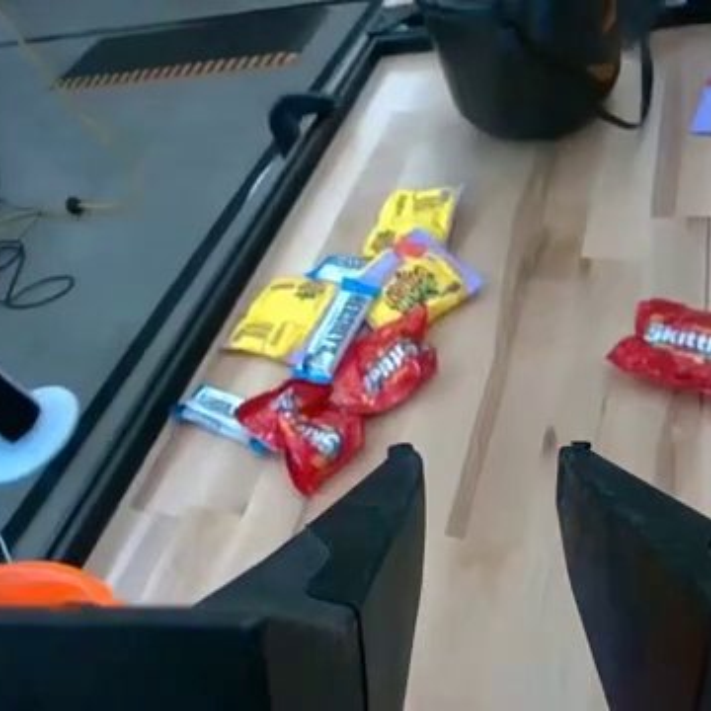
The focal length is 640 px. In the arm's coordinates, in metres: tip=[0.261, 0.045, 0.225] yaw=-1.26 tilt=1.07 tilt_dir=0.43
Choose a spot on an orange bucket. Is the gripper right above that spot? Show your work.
Orange bucket: at (30, 583)
Where the gripper would land: below the picture
Error right in the picture ≈ -0.199 m
Error up in the picture ≈ 0.041 m
Picture right, in the arm's axes = (cos(yaw), sin(yaw)) = (cos(-1.26), sin(-1.26)) = (0.306, -0.952)
Picture up, in the arm's axes = (-sin(yaw), cos(yaw)) = (0.952, 0.306)
Move = error right × picture right + error up × picture up = -0.199 × (0.306, -0.952) + 0.041 × (0.952, 0.306) = (-0.022, 0.202) m
Target = tip + move = (0.261, 0.045) + (-0.022, 0.202) = (0.239, 0.247) m
Length of the move = √((-0.022)² + 0.202²) = 0.203 m
Lined up (within 0.02 m)? 0.203 ≥ 0.02, so no
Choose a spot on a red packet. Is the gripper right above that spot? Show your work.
Red packet: at (694, 348)
Where the gripper would land: below the picture
Error right in the picture ≈ 0.098 m
Error up in the picture ≈ 0.197 m
Picture right, in the arm's axes = (cos(yaw), sin(yaw)) = (cos(-1.26), sin(-1.26)) = (0.306, -0.952)
Picture up, in the arm's axes = (-sin(yaw), cos(yaw)) = (0.952, 0.306)
Move = error right × picture right + error up × picture up = 0.098 × (0.306, -0.952) + 0.197 × (0.952, 0.306) = (0.218, -0.033) m
Target = tip + move = (0.261, 0.045) + (0.218, -0.033) = (0.479, 0.012) m
Length of the move = √(0.218² + (-0.033)²) = 0.220 m
Lined up (within 0.02 m)? 0.220 ≥ 0.02, so no
